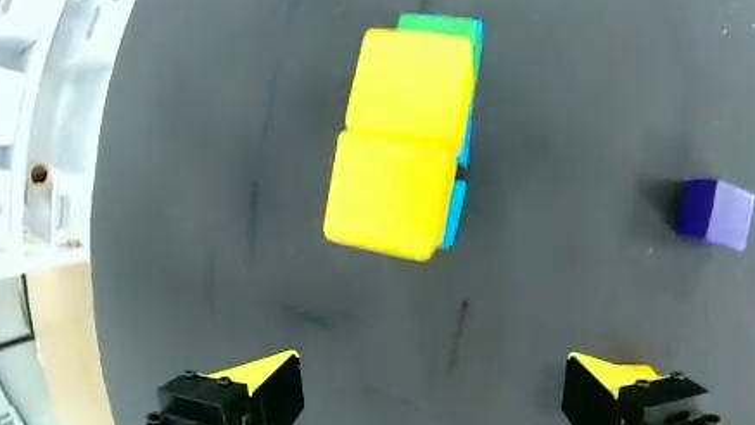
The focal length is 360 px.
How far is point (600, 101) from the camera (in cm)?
16.6
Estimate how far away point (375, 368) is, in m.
0.193
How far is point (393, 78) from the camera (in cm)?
9.2
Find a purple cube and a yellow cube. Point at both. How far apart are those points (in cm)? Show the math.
Purple cube: pixel (716, 209), depth ≈ 13.2 cm
Yellow cube: pixel (389, 183), depth ≈ 9.4 cm
Offset in the image plane ≈ 14.4 cm
Depth offset = 13.2 − 9.4 = 3.8 cm
Distance = √(offset in the image plane² + depth offset²) = √(14.4² + 3.8²) = 14.9 cm
